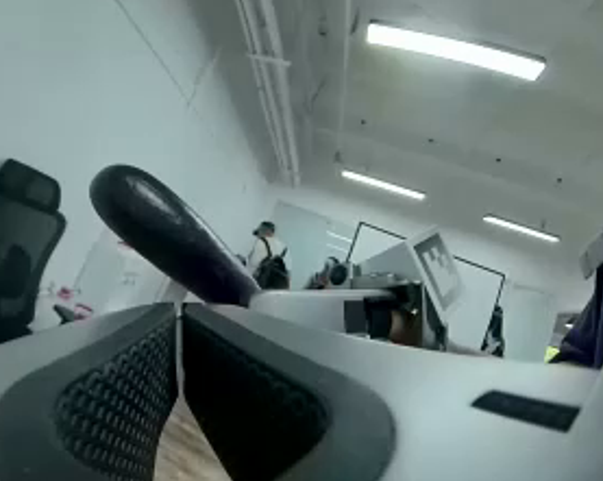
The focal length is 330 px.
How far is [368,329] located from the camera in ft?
0.768

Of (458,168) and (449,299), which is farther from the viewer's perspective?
(458,168)

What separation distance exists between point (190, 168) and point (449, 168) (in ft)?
12.169

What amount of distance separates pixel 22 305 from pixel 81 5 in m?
1.525

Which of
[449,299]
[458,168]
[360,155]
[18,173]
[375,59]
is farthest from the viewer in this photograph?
[360,155]

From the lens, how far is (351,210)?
18.333 ft

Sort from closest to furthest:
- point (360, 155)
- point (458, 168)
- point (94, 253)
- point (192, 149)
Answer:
point (94, 253) < point (192, 149) < point (458, 168) < point (360, 155)

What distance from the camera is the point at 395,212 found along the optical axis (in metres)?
5.668

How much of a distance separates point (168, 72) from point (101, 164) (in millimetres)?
839

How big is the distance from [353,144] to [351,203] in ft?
3.267

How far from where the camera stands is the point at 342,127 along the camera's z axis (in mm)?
4698

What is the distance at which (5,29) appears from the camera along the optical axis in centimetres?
75.5

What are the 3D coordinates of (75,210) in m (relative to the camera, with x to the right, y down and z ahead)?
(-1.287, -0.113, 1.616)

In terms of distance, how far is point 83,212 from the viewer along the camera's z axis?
169.9 centimetres

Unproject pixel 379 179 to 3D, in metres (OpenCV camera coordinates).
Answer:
(1.226, -0.894, 5.263)

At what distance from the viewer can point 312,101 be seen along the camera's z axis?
4.208 metres

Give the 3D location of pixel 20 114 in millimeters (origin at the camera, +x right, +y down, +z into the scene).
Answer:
(-1221, -503, 1017)

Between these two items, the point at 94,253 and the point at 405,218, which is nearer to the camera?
the point at 94,253

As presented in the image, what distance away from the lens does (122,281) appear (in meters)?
1.992

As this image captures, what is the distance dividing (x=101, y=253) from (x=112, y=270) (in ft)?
0.474

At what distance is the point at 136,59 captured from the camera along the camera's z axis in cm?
158.2

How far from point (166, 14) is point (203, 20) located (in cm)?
49.0
